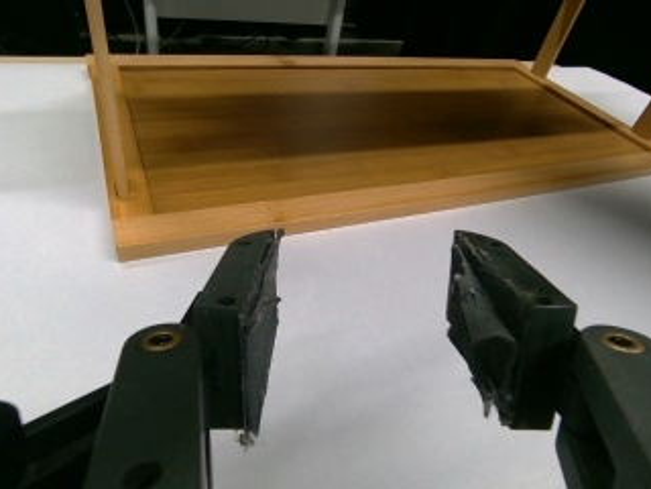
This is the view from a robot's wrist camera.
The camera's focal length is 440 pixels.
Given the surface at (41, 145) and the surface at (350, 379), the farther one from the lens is the surface at (41, 145).
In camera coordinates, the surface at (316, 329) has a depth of 20 centimeters.
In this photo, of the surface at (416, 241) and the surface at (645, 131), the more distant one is the surface at (645, 131).
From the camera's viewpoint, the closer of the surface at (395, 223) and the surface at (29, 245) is the surface at (29, 245).
